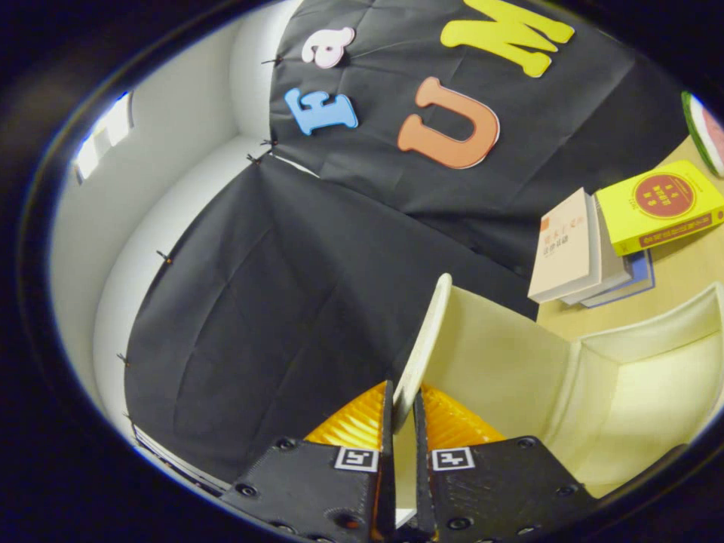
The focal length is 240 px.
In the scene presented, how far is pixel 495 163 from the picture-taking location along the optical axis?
0.619 m

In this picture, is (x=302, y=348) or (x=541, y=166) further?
(x=302, y=348)

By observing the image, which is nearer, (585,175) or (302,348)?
(585,175)

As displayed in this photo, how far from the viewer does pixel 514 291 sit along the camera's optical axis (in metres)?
0.820

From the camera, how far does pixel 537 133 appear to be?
43.9 centimetres

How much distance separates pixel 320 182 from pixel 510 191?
882 mm

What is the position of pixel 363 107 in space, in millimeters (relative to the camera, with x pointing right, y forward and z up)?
(-38, 726, 718)

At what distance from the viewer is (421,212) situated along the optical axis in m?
0.962

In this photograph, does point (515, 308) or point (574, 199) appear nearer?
point (574, 199)

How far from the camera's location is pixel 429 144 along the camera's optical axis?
2.356ft

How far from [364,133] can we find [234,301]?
0.971 meters

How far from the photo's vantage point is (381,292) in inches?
37.07

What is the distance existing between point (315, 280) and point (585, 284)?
36.47 inches

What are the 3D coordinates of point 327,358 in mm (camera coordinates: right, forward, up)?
(-148, 895, -386)

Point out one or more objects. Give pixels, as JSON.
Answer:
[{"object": "box", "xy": [647, 376]}, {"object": "lid", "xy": [427, 339]}, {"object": "watermelon slice", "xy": [709, 134]}]

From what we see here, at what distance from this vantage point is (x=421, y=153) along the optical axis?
770 millimetres

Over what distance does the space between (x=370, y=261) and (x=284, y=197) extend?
24.27 inches

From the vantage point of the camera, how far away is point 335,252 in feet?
3.385
